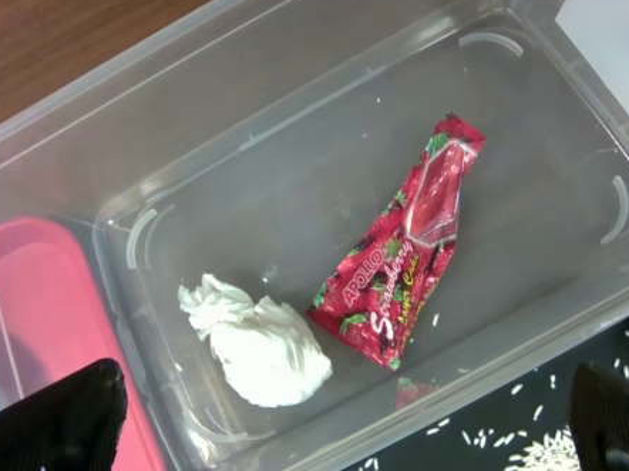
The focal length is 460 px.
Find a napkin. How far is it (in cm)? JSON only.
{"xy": [258, 350], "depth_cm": 21.5}
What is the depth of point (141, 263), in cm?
27.9
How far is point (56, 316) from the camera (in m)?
0.28
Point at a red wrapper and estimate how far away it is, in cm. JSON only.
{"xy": [407, 245], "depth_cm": 24.5}
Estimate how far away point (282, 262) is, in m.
0.27
